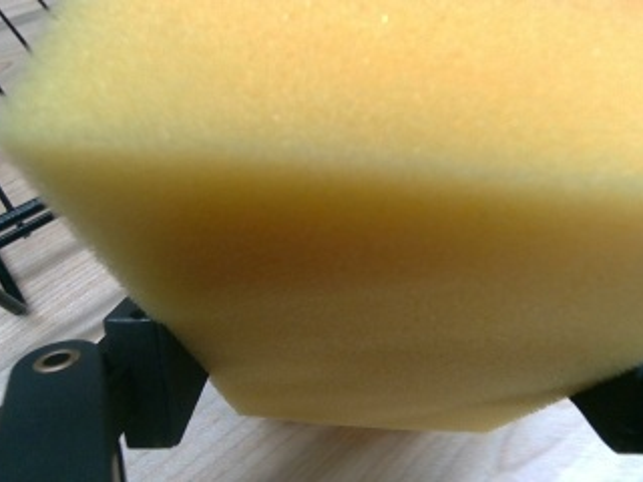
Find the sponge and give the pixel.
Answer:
(388,219)

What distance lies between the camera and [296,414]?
0.318ft

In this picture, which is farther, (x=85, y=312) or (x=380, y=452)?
(x=85, y=312)

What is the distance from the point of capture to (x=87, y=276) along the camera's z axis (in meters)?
0.166

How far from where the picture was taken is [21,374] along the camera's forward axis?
0.205 feet

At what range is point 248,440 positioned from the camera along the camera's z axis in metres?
0.138

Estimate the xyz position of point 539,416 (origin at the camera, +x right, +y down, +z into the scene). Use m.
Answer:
(0.073, 0.059, 0.144)

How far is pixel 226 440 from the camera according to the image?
138 millimetres

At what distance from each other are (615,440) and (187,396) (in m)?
0.074

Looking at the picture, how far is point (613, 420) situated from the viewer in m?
0.071

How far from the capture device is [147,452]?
0.135 metres

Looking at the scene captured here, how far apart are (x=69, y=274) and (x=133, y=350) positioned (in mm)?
119

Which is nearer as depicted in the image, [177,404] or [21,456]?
[21,456]

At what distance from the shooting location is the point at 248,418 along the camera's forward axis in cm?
14.2

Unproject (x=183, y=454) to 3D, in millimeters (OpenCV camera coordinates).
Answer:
(-43, 66, 135)

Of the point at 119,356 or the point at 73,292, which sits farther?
the point at 73,292

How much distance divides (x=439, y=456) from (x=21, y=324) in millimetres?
150
